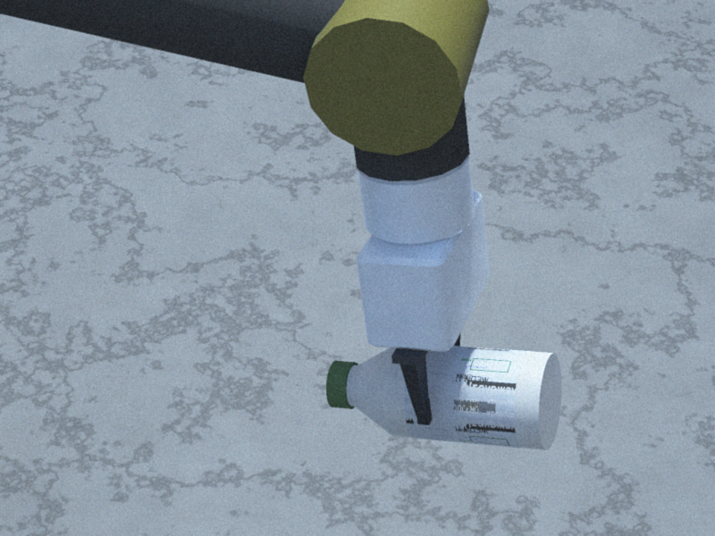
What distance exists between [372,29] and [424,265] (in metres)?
0.146

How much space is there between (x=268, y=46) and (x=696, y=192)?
2.363 ft

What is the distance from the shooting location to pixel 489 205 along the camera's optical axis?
1539 mm

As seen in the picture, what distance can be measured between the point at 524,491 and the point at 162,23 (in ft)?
1.647

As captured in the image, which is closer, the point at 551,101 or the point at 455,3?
the point at 455,3

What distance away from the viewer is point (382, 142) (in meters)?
0.955

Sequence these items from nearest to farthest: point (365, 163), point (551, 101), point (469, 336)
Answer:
point (365, 163) → point (469, 336) → point (551, 101)

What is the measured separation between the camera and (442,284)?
98.6cm

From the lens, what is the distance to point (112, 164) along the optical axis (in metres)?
1.567

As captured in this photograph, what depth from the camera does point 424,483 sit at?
127.6 centimetres

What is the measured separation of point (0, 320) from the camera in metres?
1.400

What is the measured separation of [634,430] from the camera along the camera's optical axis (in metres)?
1.327

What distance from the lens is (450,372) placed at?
41.37 inches

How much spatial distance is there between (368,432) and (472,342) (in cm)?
13.5

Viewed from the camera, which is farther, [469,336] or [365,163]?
[469,336]

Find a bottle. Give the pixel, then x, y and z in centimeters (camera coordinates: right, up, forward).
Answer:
(459, 396), at (6.2, -7.8, 104.5)

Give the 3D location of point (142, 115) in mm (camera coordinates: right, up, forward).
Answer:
(-203, 144, 1629)

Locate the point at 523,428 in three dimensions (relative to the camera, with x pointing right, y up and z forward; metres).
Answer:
(0.099, -0.096, 1.036)
